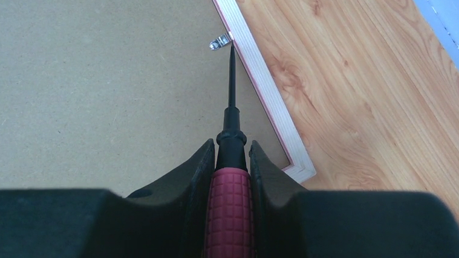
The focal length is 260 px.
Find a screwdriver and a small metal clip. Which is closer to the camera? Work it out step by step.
Screwdriver: at (230, 230), depth ≈ 9.7 cm
Small metal clip: at (223, 40), depth ≈ 20.5 cm
Comparison: 9.7 < 20.5
Closer: screwdriver
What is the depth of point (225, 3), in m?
0.21
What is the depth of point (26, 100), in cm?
18.2
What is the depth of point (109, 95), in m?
0.19
